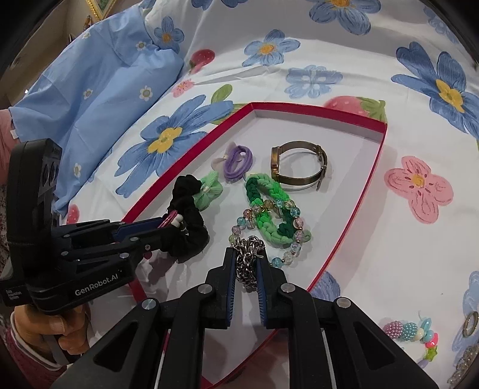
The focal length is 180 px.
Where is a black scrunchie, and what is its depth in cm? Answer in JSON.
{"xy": [188, 243], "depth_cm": 16.1}
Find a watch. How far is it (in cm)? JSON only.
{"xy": [277, 151], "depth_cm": 17.6}
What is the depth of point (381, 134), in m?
0.153
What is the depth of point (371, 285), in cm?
9.7
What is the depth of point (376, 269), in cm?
10.1
